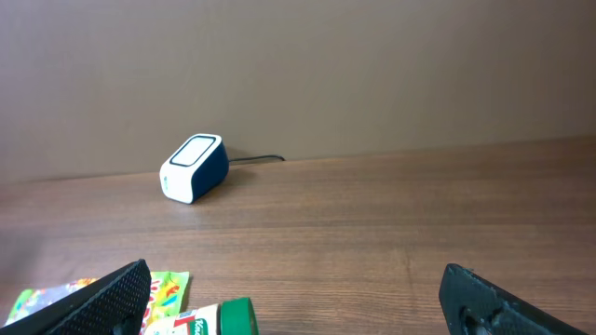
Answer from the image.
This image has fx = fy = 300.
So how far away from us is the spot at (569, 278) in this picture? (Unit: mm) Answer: 291
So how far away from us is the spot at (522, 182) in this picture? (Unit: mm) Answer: 445
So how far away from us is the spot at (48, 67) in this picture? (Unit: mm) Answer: 617
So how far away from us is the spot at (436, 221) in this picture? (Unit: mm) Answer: 397
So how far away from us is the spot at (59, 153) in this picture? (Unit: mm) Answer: 717
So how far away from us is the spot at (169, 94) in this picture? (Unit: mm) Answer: 612
